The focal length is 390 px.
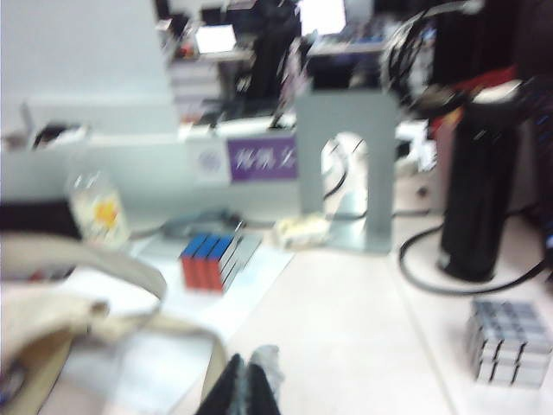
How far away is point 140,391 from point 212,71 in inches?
145.31

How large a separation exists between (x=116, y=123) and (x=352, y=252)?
505 mm

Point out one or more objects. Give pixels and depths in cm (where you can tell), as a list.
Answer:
- black cylindrical flask (476, 189): 46.9 cm
- clear bottle (99, 207)
- grey metal bookend (346, 172): 87.0 cm

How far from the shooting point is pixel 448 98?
0.45 meters

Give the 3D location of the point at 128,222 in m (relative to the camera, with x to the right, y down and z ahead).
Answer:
(-0.275, 0.029, 0.707)

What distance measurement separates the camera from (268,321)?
0.47 metres

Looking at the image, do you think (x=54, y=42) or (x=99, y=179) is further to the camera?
(x=54, y=42)

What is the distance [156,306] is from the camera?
0.50m

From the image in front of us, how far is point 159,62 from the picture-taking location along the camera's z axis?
70.0 cm

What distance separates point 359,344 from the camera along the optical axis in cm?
43.4

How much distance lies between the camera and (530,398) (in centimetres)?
36.2

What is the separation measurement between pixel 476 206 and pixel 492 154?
0.217ft

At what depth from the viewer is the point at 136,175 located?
0.66 m

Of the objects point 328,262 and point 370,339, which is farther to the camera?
point 328,262

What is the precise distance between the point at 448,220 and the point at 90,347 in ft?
1.52

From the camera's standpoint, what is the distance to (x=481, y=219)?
1.573 feet

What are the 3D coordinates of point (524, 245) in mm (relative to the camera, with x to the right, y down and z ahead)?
(365, 60, 592)

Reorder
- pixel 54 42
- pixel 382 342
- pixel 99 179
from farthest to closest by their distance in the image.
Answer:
pixel 54 42 > pixel 99 179 > pixel 382 342
